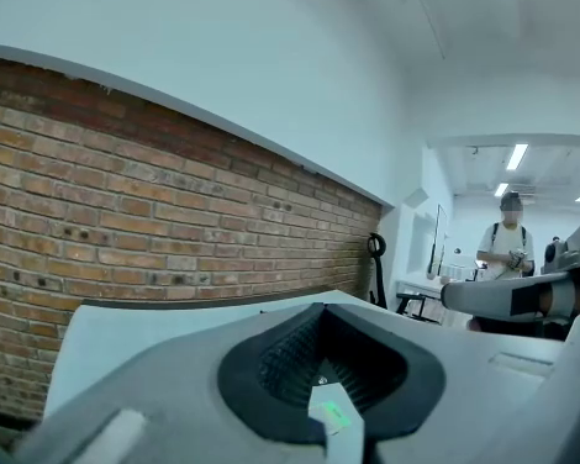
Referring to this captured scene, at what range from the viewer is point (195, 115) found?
1.758ft

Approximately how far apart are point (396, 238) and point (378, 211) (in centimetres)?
29.1

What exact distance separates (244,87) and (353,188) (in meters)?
0.828

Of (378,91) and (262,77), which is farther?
(378,91)

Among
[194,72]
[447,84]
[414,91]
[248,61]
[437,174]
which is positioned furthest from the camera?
[437,174]

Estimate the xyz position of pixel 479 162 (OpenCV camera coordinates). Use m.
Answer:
(4.031, -1.447, 2.603)

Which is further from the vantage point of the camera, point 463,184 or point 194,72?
point 463,184

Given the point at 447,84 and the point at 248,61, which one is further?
the point at 447,84

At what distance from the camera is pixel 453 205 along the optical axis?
4375 millimetres

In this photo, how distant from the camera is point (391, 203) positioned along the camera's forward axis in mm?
1389

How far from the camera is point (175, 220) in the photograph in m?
0.623

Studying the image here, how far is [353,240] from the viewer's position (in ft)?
4.345

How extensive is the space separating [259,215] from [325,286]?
2.054ft

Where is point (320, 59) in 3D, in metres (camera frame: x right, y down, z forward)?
(0.124, -0.871, 0.711)

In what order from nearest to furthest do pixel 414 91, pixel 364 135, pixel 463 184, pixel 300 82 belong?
pixel 300 82 < pixel 364 135 < pixel 414 91 < pixel 463 184

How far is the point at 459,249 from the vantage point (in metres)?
4.108

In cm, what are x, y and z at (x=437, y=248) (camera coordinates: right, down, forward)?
(208.1, 28.2, 216.7)

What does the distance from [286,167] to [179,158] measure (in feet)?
1.553

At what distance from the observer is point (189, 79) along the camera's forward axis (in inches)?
17.30

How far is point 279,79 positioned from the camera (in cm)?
61.8

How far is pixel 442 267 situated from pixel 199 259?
3984mm

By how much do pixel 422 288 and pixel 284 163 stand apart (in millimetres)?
1523

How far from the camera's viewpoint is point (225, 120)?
0.548 meters
